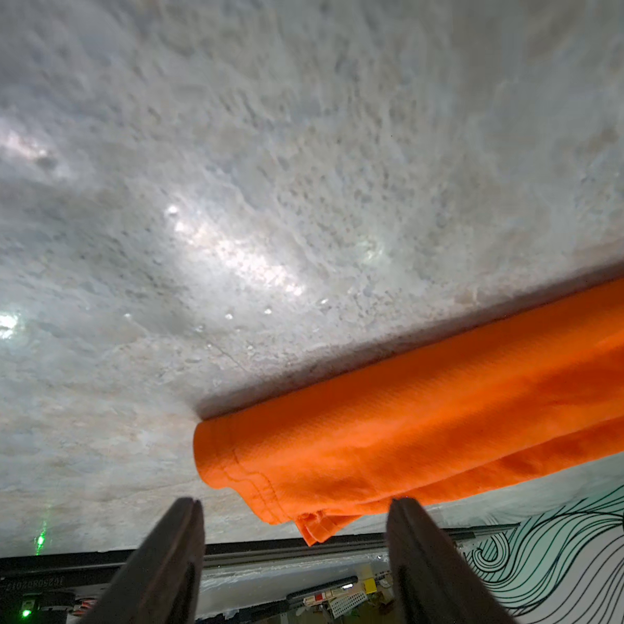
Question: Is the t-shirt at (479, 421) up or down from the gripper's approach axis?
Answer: down

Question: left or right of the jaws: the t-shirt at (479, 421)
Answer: right

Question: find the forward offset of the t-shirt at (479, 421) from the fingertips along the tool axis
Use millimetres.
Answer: 59

